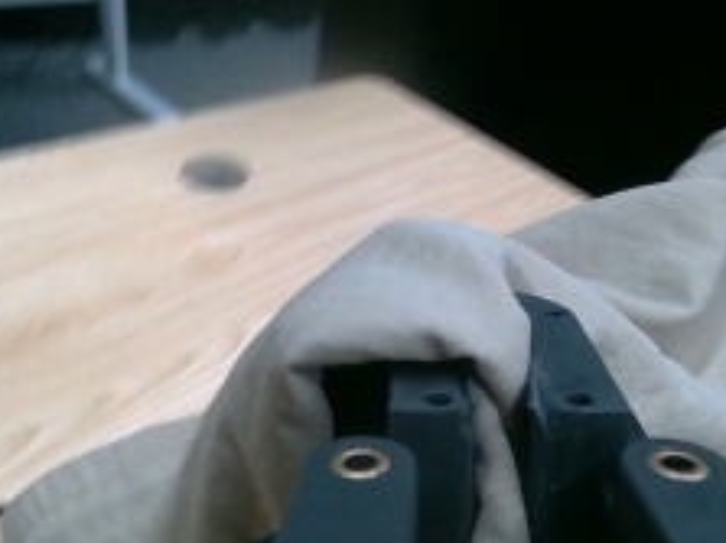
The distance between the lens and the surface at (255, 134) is 0.6 m.
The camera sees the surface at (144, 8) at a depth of 2.3 m.
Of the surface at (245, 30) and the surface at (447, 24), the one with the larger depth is the surface at (245, 30).
